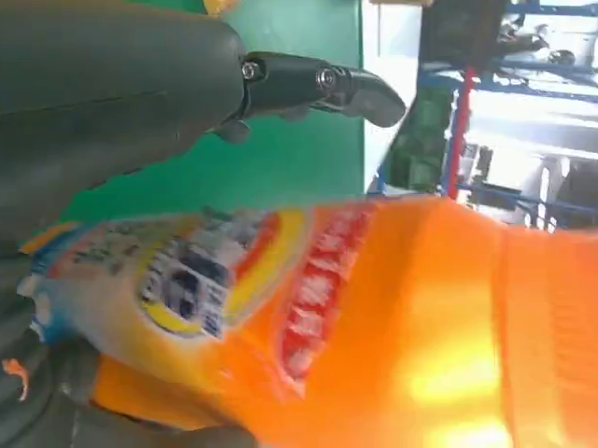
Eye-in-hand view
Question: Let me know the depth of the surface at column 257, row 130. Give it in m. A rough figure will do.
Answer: about 0.53 m

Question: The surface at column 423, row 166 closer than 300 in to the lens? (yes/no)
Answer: yes

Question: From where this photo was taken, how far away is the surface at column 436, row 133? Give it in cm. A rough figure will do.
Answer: about 263 cm

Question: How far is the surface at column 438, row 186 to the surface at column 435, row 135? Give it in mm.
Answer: about 390 mm

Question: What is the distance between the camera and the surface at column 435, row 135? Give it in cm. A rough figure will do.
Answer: about 264 cm

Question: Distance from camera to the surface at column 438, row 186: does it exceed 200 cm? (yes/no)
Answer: yes

